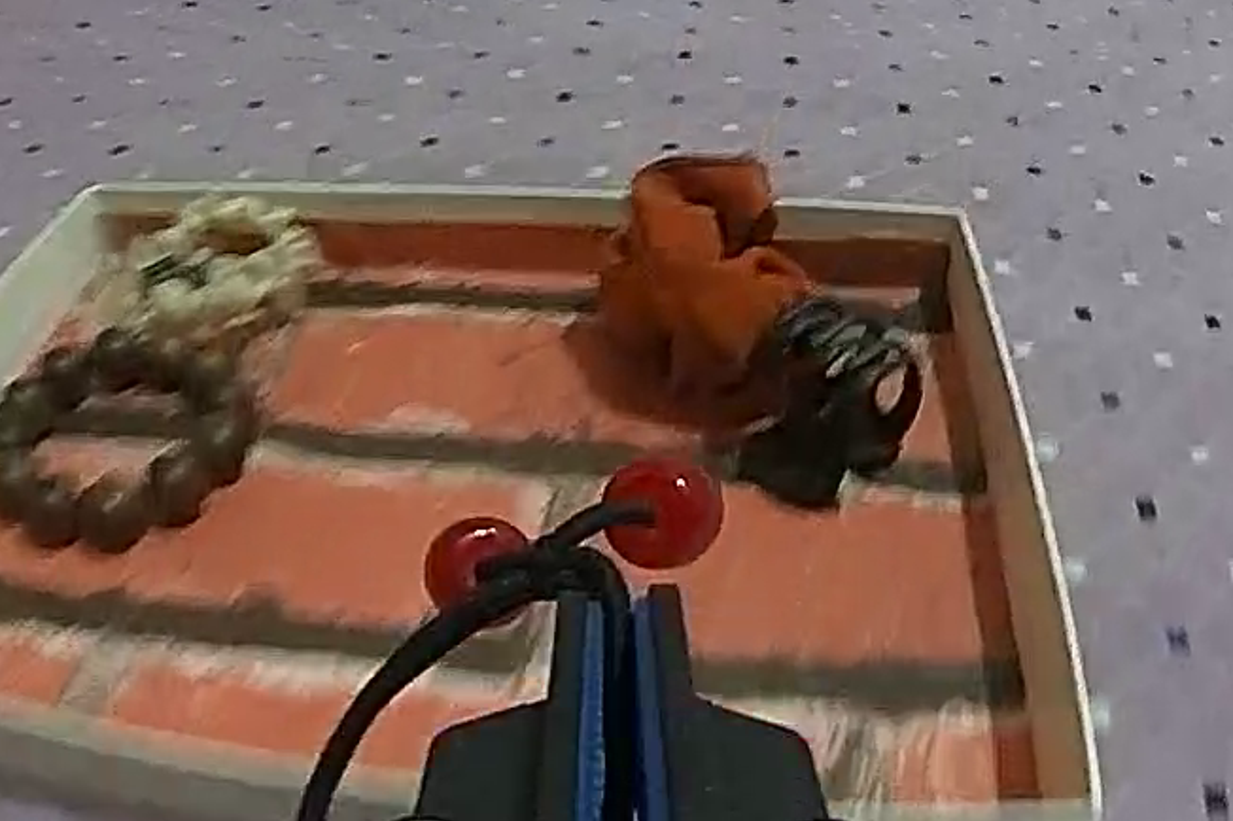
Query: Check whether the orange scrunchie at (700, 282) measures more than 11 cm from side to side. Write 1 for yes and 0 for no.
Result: 0
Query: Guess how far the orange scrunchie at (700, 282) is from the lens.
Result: 13.1 in
